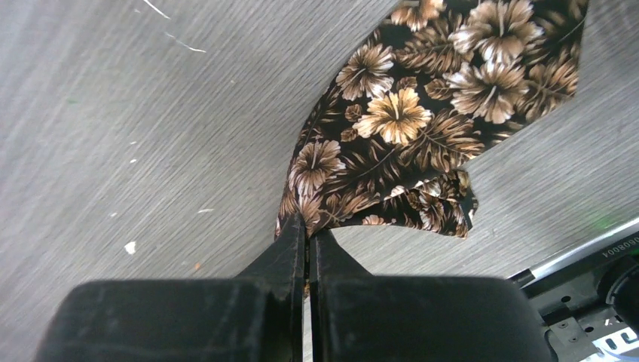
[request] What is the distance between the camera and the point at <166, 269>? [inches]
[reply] 9.0in
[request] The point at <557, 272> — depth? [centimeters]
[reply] 22.1cm
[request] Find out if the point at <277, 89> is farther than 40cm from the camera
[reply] No
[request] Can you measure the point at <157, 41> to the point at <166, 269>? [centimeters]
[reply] 15.1cm
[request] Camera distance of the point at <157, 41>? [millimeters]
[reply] 159mm
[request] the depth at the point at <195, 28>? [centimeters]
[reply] 15.6cm
